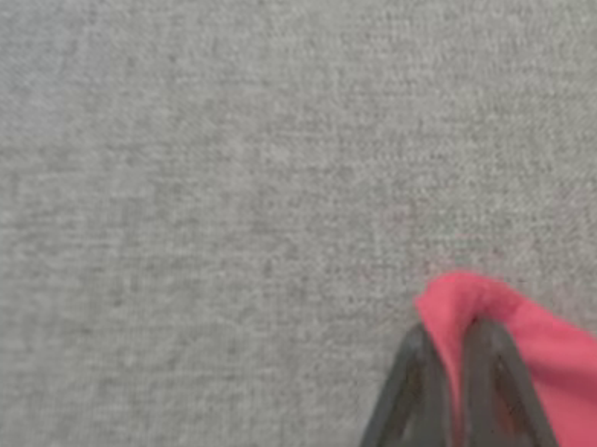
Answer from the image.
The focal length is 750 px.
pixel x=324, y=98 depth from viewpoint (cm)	12
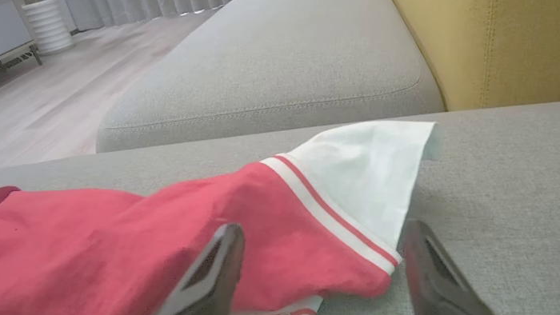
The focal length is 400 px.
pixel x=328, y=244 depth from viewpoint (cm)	20
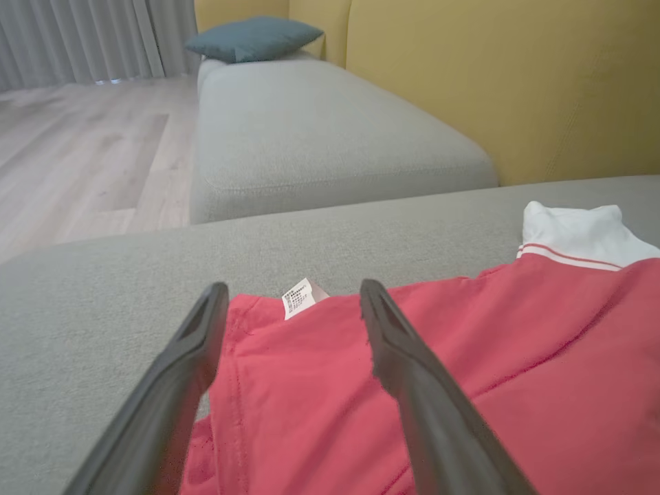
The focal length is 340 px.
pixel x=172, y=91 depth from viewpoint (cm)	258
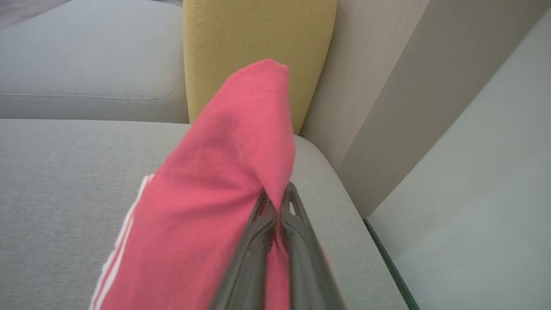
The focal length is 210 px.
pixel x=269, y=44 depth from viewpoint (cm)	42
